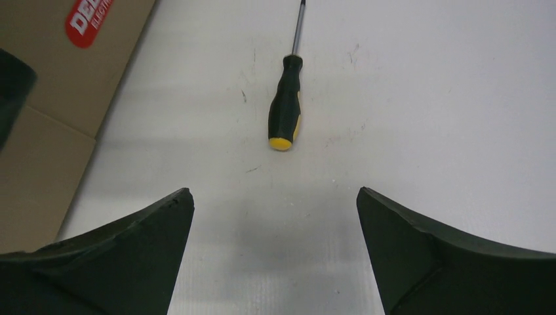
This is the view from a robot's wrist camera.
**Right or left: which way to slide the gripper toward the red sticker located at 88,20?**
Looks like left.

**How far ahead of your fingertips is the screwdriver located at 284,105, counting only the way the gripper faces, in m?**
Estimated 0.090 metres.

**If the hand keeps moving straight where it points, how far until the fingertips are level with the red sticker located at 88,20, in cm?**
Roughly 13.2 centimetres ahead of the tips.

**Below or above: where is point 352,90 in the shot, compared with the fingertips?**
Point 352,90 appears above the fingertips in the shot.

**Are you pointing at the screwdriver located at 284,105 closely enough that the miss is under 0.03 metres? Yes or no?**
yes

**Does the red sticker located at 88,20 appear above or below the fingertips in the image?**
In the image, the red sticker located at 88,20 is above the fingertips.

